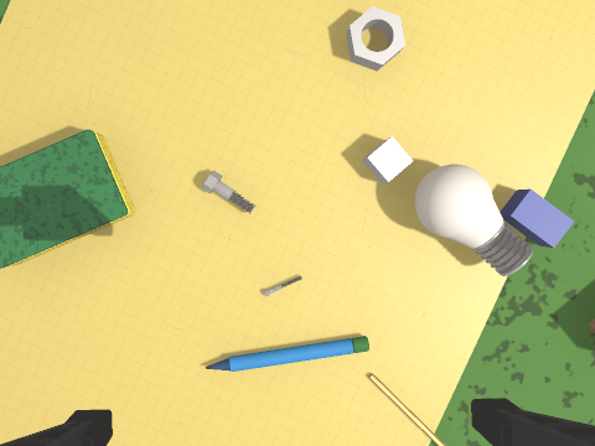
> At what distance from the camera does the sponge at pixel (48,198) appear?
approx. 328 millimeters
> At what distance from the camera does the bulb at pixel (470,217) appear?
approx. 326 millimeters
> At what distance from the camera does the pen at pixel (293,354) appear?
approx. 356 millimeters
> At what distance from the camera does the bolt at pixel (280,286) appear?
approx. 361 millimeters
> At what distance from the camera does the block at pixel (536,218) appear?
approx. 352 millimeters
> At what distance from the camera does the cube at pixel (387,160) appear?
approx. 345 millimeters
